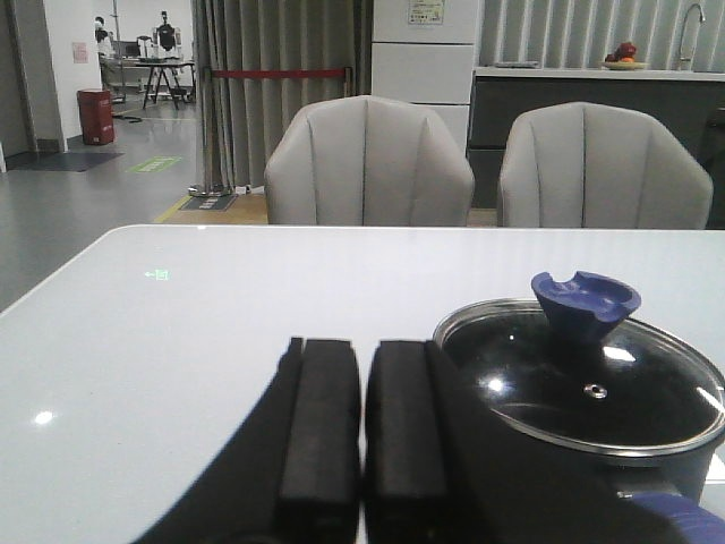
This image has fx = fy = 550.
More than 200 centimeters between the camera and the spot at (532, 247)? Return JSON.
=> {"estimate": false}
